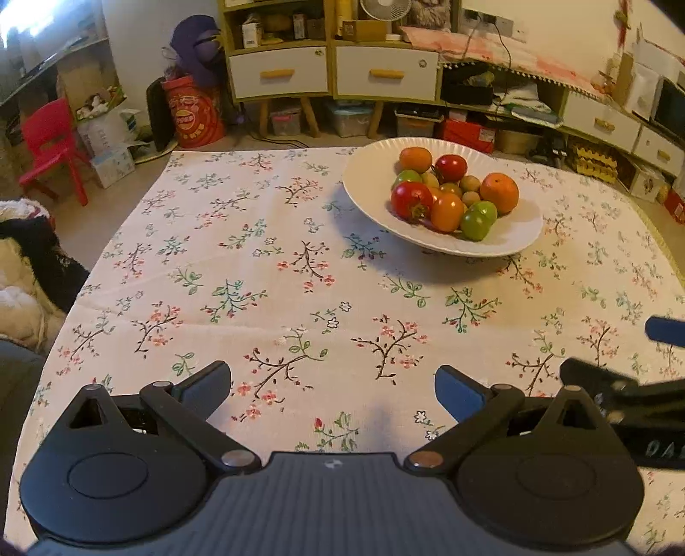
The distance from the camera to the spot at (x=383, y=206) is 0.299 m.
The camera sees the spot at (x=335, y=276) at a depth of 0.280 m.
Comparing the spot at (x=268, y=310) with the spot at (x=160, y=211), the nearer to the camera is the spot at (x=268, y=310).
Measured from the camera, the farther of the spot at (x=360, y=326) and the spot at (x=501, y=486) is the spot at (x=360, y=326).
The distance of the spot at (x=501, y=486) from the spot at (x=268, y=310) is about 0.229 m.
The segment joining the spot at (x=412, y=348) and the spot at (x=160, y=211) has a length of 0.341 m.
